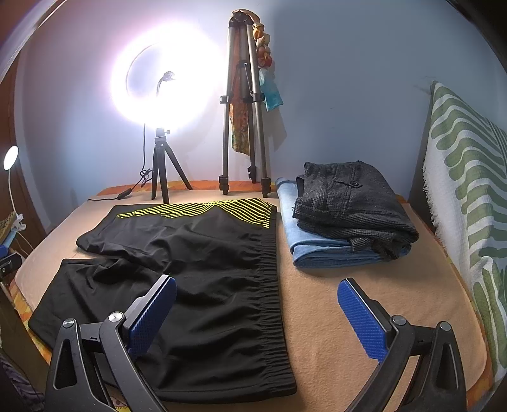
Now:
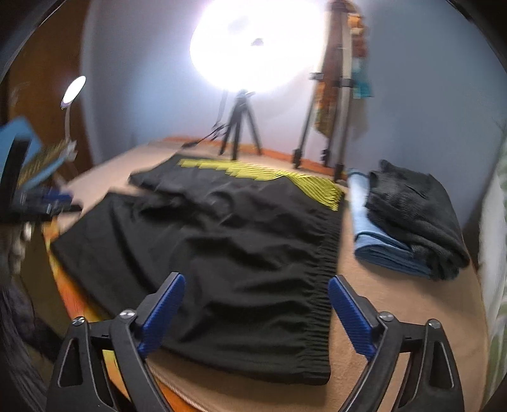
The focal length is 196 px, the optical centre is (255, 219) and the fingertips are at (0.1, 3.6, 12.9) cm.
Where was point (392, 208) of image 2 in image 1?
[319, 212]
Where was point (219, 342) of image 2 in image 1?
[191, 380]
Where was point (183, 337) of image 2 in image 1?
[160, 384]
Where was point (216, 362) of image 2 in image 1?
[193, 397]
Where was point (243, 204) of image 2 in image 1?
[179, 248]
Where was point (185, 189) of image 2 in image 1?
[126, 246]
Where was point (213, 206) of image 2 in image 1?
[153, 257]
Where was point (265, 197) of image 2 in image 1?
[197, 236]
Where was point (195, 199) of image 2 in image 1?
[136, 254]
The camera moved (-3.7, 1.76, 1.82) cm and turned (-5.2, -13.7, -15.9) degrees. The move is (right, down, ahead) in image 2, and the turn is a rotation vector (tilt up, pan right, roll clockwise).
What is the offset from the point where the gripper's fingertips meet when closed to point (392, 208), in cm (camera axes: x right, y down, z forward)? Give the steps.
Match in image 1: (319, 212)
Lens distortion: too large to triangulate
Depth ≈ 23.9 cm
Right of the camera ≈ 20.3 cm
Down from the camera ≈ -1.7 cm
From the fingertips = (right, down, depth) - fingertips = (20.3, -1.7, 23.9) - (0.1, 3.6, 12.9) = (20.2, -5.3, 11.0) cm
If I closed now, would that point be between the fingertips? no
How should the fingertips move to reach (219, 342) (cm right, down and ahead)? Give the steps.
Match in image 1: (191, 380)
Lens distortion: too large to triangulate
Depth ≈ 16.1 cm
Right of the camera ≈ -3.5 cm
Down from the camera ≈ 12.0 cm
From the fingertips = (right, down, depth) - fingertips = (-3.5, 12.0, 16.1) - (0.1, 3.6, 12.9) = (-3.6, 8.4, 3.2) cm
If I closed now, would that point be between the fingertips? no
